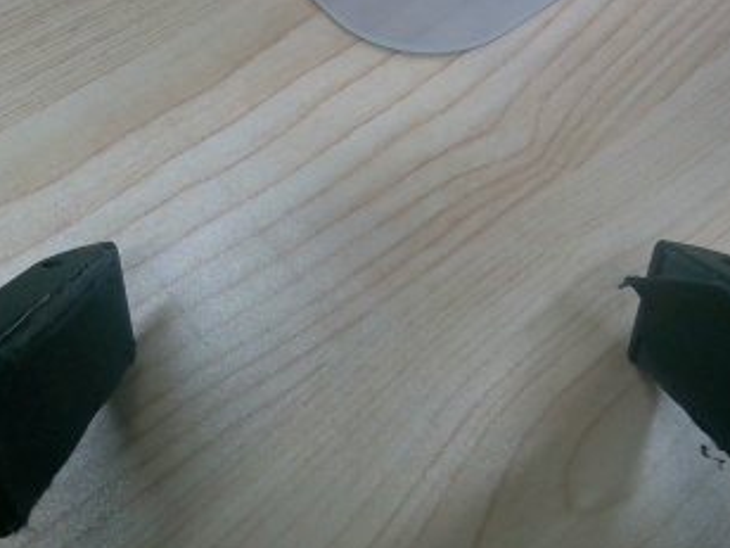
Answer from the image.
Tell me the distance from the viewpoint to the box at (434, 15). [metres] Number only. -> 0.129
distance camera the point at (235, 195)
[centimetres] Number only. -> 11.0
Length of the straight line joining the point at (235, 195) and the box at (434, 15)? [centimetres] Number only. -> 6.9
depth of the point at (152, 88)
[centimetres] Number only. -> 11.9
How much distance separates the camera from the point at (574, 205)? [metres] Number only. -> 0.113
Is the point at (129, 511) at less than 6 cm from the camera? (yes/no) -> No.
